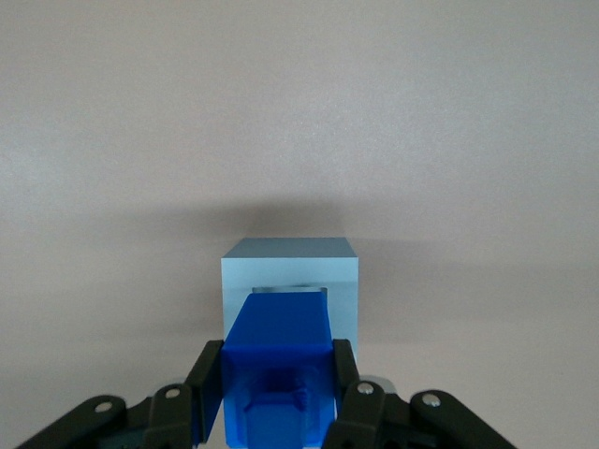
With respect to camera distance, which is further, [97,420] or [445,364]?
[445,364]

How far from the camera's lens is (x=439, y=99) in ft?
0.978

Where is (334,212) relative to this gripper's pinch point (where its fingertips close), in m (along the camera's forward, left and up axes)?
(0.156, -0.036, 0.064)

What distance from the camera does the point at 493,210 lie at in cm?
31.0

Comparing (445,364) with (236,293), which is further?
(445,364)

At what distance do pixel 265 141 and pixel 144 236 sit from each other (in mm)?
134

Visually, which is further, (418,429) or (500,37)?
(500,37)

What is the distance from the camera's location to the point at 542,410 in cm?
33.5

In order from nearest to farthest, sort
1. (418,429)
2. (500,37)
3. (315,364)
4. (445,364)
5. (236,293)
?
(418,429) → (315,364) → (236,293) → (500,37) → (445,364)

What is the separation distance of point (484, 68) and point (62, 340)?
1.446ft

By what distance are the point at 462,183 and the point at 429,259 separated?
0.234 ft

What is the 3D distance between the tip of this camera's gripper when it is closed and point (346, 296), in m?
0.095

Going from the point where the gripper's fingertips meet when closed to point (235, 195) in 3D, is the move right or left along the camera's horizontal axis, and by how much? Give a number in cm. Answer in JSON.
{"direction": "left", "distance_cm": 4.9}

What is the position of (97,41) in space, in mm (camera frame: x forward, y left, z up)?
(293, 169, 151)

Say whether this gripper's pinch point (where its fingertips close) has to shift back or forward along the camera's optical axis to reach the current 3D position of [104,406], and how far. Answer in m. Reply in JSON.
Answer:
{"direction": "back", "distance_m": 0.054}

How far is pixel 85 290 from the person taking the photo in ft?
1.057

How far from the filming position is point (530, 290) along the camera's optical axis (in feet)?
1.049

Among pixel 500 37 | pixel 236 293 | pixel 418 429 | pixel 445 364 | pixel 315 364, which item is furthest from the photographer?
pixel 445 364

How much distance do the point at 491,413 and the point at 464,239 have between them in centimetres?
17.1

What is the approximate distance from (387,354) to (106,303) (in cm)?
26.0

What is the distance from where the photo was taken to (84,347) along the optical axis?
0.330 metres

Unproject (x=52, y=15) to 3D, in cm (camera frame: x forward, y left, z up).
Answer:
(29.1, 20.4, 17.1)

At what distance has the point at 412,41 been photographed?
29.2cm

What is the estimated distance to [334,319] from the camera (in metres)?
0.244

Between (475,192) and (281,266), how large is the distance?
18.5 cm

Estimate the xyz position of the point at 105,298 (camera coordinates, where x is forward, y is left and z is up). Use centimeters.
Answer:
(32.3, 17.9, -6.7)

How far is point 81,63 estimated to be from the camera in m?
0.296
